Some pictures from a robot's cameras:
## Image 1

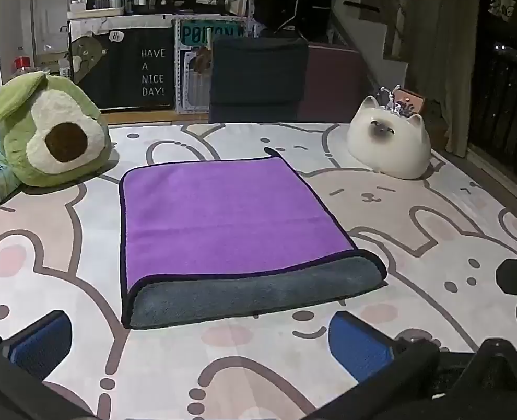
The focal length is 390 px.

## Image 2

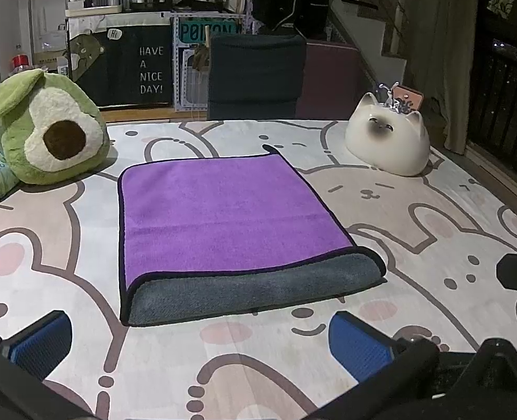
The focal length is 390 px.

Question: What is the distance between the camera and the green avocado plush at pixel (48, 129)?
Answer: The green avocado plush at pixel (48, 129) sits 51.9 centimeters from the camera.

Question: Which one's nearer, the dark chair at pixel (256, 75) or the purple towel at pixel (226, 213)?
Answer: Between the purple towel at pixel (226, 213) and the dark chair at pixel (256, 75), the nearer to the camera turns out to be the purple towel.

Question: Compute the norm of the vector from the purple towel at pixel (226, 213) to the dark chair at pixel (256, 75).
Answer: A straight line from the purple towel at pixel (226, 213) to the dark chair at pixel (256, 75) would be 101.5 centimeters long.

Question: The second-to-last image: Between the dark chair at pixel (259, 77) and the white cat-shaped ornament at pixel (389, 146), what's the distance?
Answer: Measured point to point, the dark chair at pixel (259, 77) and the white cat-shaped ornament at pixel (389, 146) are 84.9 centimeters apart.

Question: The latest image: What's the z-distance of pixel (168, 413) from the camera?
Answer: The z-distance from the camera to pixel (168, 413) is 28.5 centimeters.

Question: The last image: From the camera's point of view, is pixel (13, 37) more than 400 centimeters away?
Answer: no

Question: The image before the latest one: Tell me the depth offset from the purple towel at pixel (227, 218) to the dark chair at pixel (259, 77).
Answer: The range offset of the dark chair at pixel (259, 77) beyond the purple towel at pixel (227, 218) is 88.2 centimeters.

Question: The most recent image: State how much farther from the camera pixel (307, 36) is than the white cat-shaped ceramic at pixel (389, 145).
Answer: Pixel (307, 36) sits deeper in the scene than the white cat-shaped ceramic at pixel (389, 145), by 149.2 centimeters.

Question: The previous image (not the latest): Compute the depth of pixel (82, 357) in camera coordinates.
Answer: By my estimate, pixel (82, 357) is 31.8 centimeters from the camera.

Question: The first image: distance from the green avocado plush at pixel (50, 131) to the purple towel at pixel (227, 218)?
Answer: The real-world distance between the green avocado plush at pixel (50, 131) and the purple towel at pixel (227, 218) is approximately 29.9 centimeters.

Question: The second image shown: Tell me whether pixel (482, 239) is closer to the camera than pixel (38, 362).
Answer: no

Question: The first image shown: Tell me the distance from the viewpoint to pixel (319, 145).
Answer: The depth at pixel (319, 145) is 79.6 centimeters.

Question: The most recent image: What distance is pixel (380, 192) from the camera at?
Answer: The camera is separated from pixel (380, 192) by 64.7 centimeters.

